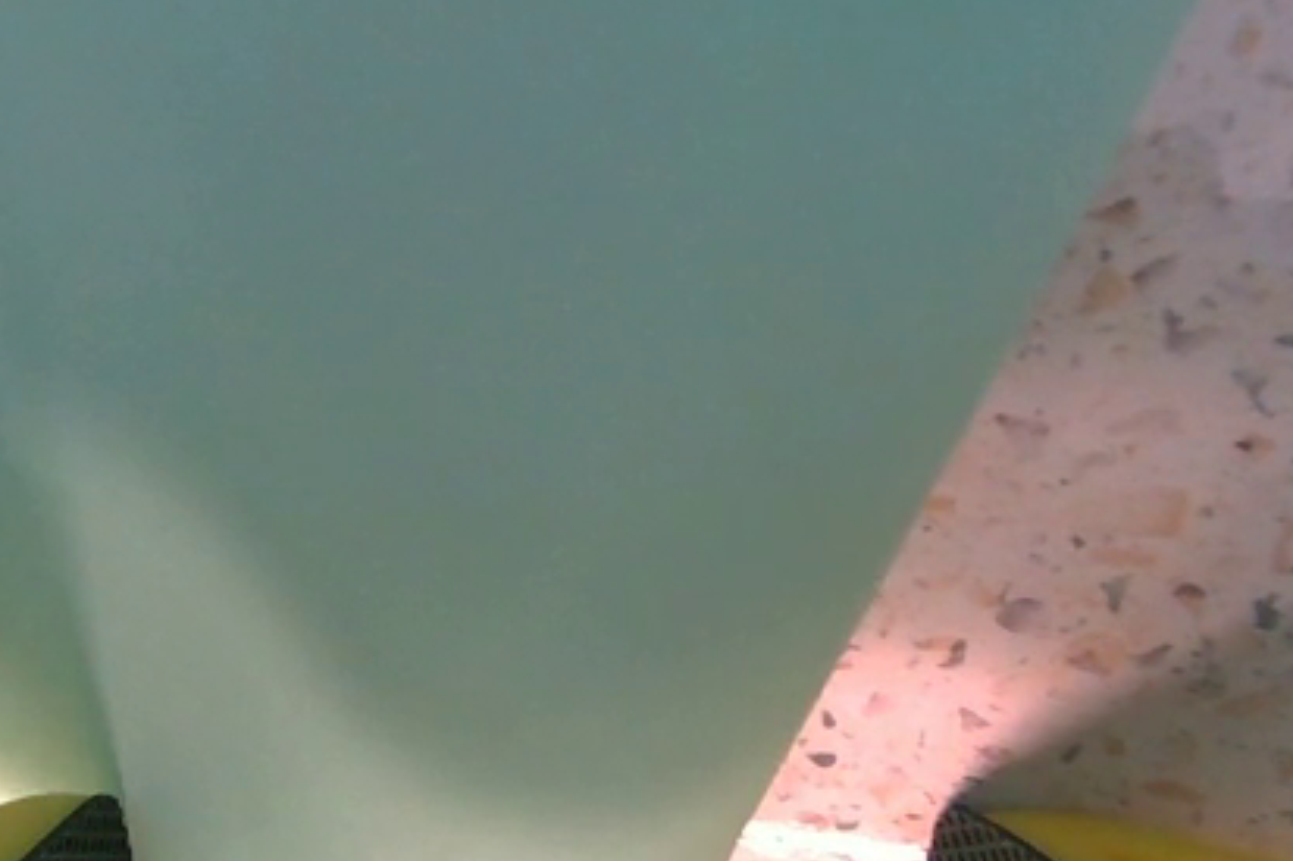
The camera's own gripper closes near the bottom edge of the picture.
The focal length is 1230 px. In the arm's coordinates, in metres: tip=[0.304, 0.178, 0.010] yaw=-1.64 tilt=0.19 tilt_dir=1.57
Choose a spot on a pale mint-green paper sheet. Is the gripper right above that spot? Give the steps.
Pale mint-green paper sheet: at (358, 183)
Going straight down, the gripper lands at: (549, 839)
Error right in the image ≈ -0.012 m
Error up in the image ≈ 0.052 m
Image right, in the arm's axes = (cos(yaw), sin(yaw)) = (cos(-1.64), sin(-1.64)) = (-0.069, -0.998)
Image up, in the arm's axes = (-sin(yaw), cos(yaw)) = (0.998, -0.069)
Move = error right × image right + error up × image up = -0.012 × (-0.069, -0.998) + 0.052 × (0.998, -0.069) = (0.053, 0.008) m
New position = tip + move = (0.304, 0.178) + (0.053, 0.008) = (0.357, 0.186) m
Distance to move = √(0.053² + 0.008²) = 0.054 m
Lined up (within 0.02 m)? 0.054 ≥ 0.02, so no
